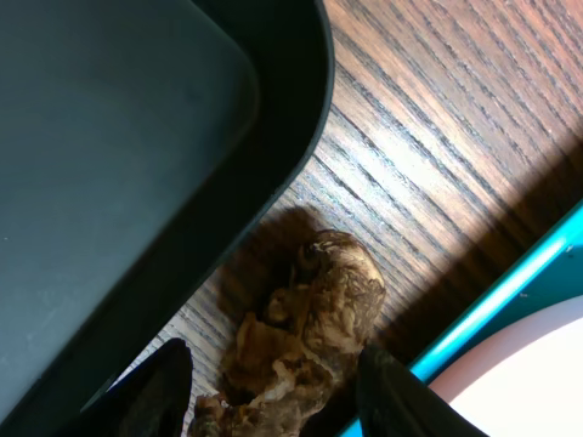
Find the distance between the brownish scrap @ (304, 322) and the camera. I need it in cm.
9.8

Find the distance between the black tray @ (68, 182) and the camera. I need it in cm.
10.0

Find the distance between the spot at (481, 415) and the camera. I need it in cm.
11.6

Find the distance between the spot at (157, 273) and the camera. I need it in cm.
10.6

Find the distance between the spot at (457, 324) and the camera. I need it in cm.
11.0

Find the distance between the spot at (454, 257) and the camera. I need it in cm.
11.8

